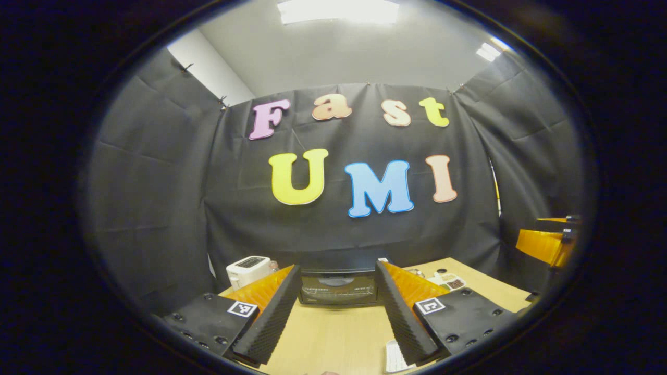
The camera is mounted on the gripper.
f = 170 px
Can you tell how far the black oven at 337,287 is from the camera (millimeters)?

About 488 mm from the camera.

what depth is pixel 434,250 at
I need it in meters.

0.82 m.

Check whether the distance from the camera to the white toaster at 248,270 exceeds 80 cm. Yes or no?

No.

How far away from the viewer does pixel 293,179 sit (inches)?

36 in, roughly.

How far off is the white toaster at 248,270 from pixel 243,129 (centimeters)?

Roughly 104 cm.

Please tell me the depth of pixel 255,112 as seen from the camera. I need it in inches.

I'd estimate 42 in.

